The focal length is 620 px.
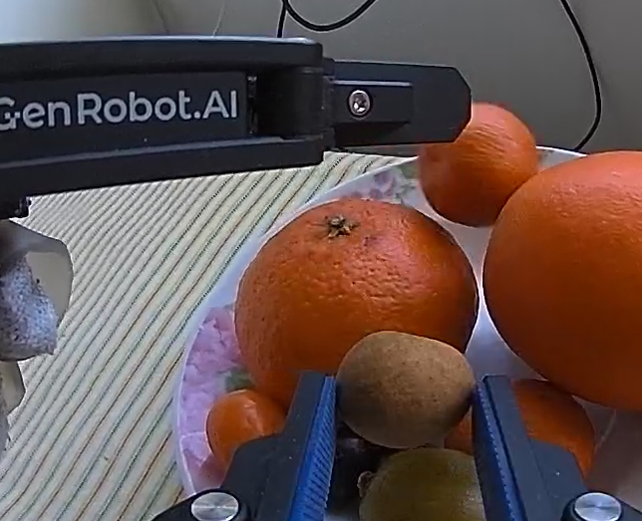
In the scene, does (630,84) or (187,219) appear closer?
(187,219)

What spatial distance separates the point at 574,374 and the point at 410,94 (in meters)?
0.07

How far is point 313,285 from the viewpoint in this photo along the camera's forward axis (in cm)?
16.5

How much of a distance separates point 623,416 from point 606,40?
32.3cm

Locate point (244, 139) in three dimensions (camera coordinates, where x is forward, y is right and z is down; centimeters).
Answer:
(8.1, -1.0, -1.6)

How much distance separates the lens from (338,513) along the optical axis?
165mm

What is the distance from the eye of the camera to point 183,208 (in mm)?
329

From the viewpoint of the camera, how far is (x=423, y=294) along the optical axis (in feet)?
0.54

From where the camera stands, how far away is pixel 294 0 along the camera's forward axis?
485mm

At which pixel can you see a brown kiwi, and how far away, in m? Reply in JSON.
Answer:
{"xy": [407, 390], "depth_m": 0.118}

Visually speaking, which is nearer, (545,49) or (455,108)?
(455,108)

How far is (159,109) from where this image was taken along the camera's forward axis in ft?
0.24

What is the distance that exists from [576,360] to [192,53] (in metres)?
0.11

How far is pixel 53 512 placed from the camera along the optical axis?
0.21 metres

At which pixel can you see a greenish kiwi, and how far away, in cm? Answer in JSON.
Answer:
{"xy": [423, 515], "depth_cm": 12.1}

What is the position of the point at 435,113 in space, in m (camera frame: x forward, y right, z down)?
(0.134, 0.025, -0.033)

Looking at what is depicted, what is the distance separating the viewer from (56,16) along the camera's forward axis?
50.2cm

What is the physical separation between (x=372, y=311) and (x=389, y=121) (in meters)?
0.06

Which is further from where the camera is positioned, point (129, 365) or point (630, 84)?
point (630, 84)

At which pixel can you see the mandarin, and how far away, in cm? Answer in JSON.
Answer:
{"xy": [479, 166], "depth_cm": 17.1}
